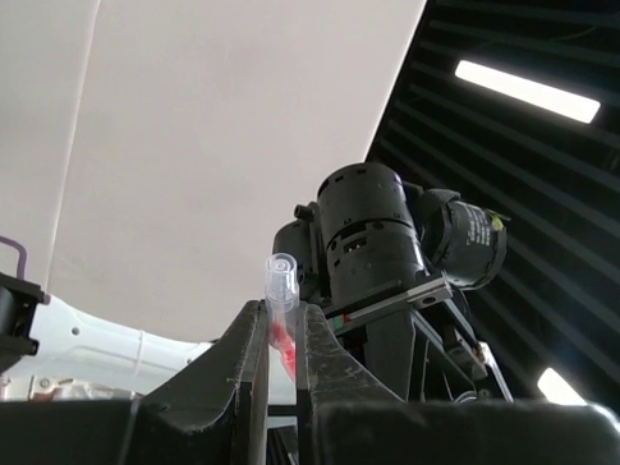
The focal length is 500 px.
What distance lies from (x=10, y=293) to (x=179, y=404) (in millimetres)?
405

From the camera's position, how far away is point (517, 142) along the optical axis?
3054 mm

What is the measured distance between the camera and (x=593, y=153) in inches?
104.32

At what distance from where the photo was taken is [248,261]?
809 millimetres

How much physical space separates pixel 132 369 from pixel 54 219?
0.34 m

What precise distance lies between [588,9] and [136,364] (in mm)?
3135

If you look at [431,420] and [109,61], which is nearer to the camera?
[431,420]

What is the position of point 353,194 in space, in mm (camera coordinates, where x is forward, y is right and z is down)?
(297, 25, -22)

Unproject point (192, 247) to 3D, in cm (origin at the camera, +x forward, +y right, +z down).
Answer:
(76.9, -18.1, 2.3)

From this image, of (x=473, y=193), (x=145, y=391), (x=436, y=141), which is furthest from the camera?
(x=436, y=141)

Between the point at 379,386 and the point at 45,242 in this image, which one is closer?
the point at 379,386

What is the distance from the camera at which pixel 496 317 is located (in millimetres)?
3093

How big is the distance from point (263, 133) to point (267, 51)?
10.9cm

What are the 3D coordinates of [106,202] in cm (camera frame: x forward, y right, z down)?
(70.2, -28.6, -4.2)

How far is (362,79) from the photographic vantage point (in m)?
0.71

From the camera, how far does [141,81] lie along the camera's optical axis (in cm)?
63.6

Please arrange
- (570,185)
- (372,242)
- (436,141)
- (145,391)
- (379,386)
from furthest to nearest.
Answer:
(436,141)
(570,185)
(145,391)
(372,242)
(379,386)

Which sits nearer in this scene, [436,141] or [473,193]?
[473,193]

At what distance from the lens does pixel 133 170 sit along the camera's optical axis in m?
0.69

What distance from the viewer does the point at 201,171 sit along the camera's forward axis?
71.6cm

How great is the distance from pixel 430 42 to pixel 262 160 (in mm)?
3472

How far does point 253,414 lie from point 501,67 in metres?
3.54

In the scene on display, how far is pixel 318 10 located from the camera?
0.65 meters
